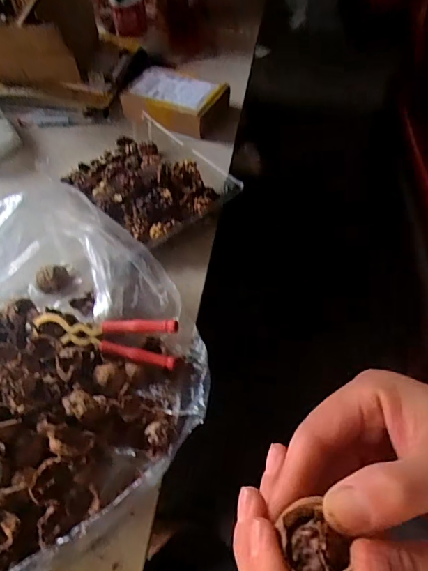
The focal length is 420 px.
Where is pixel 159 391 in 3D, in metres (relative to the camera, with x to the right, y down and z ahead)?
(-0.054, 0.104, 0.411)

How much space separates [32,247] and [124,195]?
5.00 inches

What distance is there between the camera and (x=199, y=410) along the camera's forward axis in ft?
1.233

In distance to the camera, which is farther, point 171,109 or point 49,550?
point 171,109

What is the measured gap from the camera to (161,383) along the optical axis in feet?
1.394

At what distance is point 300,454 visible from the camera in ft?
0.616

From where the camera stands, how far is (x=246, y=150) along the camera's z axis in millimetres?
1107

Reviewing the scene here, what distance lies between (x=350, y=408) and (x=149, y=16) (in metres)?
0.887

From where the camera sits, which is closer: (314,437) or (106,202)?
(314,437)

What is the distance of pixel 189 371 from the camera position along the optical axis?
1.410ft

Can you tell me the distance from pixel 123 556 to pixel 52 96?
63.2 centimetres

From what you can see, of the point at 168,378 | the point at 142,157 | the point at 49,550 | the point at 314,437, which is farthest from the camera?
the point at 142,157

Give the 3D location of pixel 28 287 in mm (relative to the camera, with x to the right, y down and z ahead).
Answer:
(-221, 3, 503)

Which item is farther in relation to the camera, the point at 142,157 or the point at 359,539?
the point at 142,157

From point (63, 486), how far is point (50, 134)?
1.739ft

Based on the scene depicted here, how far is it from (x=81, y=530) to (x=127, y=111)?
549mm

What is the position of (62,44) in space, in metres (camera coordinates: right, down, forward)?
(-0.218, -0.346, 0.614)

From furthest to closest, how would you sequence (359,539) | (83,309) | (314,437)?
1. (83,309)
2. (314,437)
3. (359,539)

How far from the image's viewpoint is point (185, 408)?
1.304ft

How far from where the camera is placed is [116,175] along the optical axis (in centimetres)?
55.1

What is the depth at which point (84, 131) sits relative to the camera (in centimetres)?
65.0

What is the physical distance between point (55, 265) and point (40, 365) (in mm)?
129

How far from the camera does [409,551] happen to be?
15.8 cm
